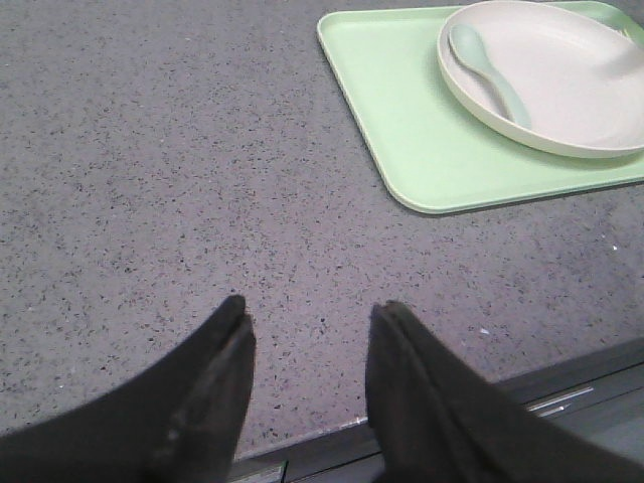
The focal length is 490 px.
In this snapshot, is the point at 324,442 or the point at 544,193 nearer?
the point at 324,442

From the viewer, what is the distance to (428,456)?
82mm

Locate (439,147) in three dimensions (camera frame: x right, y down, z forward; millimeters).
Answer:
(98, -60, 415)

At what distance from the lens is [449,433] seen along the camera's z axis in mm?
74

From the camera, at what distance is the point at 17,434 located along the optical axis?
2.53 inches

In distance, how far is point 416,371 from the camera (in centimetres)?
8.8

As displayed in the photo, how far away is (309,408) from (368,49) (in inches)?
13.89

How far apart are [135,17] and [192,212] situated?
0.255 metres

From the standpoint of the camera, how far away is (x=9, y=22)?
462 mm

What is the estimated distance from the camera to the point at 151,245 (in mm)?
329

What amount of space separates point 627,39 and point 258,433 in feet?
1.673

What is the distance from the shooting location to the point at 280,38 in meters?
0.492

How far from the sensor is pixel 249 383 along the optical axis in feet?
0.365

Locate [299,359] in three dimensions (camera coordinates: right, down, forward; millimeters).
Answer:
(-14, 83, 292)

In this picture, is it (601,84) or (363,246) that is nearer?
(363,246)

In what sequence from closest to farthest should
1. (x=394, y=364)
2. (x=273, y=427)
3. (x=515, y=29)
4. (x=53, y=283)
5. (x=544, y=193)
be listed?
(x=394, y=364)
(x=273, y=427)
(x=53, y=283)
(x=544, y=193)
(x=515, y=29)

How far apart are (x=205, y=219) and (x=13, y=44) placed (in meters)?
0.265

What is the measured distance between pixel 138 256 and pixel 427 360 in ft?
0.894

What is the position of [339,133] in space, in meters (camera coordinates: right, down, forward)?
(0.014, -0.072, 0.416)

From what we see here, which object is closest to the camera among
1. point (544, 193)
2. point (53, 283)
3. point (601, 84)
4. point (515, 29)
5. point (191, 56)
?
point (53, 283)

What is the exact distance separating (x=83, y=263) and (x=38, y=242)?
35mm

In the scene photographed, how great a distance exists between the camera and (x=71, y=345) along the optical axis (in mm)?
283

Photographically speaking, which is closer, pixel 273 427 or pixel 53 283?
pixel 273 427
